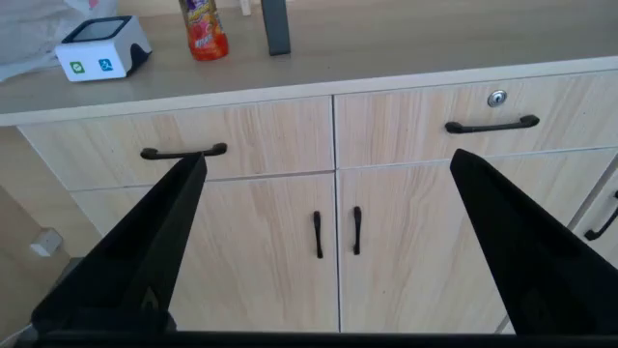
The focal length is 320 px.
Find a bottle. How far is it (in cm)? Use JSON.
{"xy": [207, 37], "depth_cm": 49.0}
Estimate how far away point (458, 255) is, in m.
0.690
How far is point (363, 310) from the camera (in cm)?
85.5
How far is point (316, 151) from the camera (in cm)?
47.0
